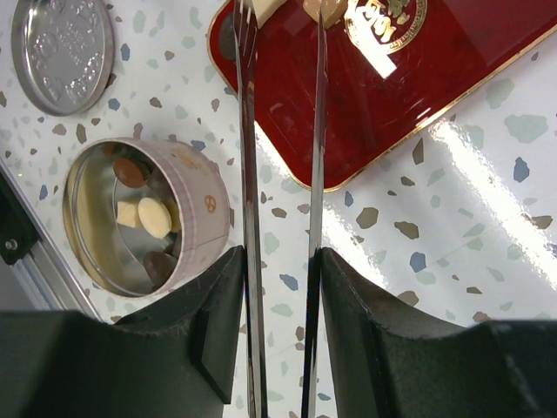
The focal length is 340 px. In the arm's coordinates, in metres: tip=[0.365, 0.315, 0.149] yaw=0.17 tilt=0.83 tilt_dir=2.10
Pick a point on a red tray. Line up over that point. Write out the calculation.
Red tray: at (451, 43)
Spot straight below the gripper: (343, 219)
Gap right in the image ≈ 0.072 m
Gap up in the image ≈ 0.122 m
Image right, in the arm's axes = (cos(yaw), sin(yaw)) = (cos(0.17), sin(0.17)) = (0.986, 0.169)
Image up, in the arm's axes = (-sin(yaw), cos(yaw)) = (-0.169, 0.986)
Move = gap right · image right + gap up · image up = 0.072 · (0.986, 0.169) + 0.122 · (-0.169, 0.986) = (0.050, 0.132) m
New position = tip + move = (0.365, 0.315) + (0.050, 0.132) = (0.415, 0.447) m
Length of the move = √(0.050² + 0.132²) = 0.141 m
Already lined up (within 0.02 m)? 0.141 ≥ 0.02, so no
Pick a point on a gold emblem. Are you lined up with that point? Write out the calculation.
Gold emblem: at (393, 21)
Spot straight below the gripper: (343, 219)
Gap right in the image ≈ 0.034 m
Gap up in the image ≈ 0.141 m
Image right, in the arm's axes = (cos(yaw), sin(yaw)) = (cos(0.17), sin(0.17)) = (0.986, 0.169)
Image up, in the arm's axes = (-sin(yaw), cos(yaw)) = (-0.169, 0.986)
Move = gap right · image right + gap up · image up = 0.034 · (0.986, 0.169) + 0.141 · (-0.169, 0.986) = (0.010, 0.145) m
New position = tip + move = (0.365, 0.315) + (0.010, 0.145) = (0.375, 0.460) m
Length of the move = √(0.010² + 0.145²) = 0.145 m
Lined up (within 0.02 m)? 0.145 ≥ 0.02, so no
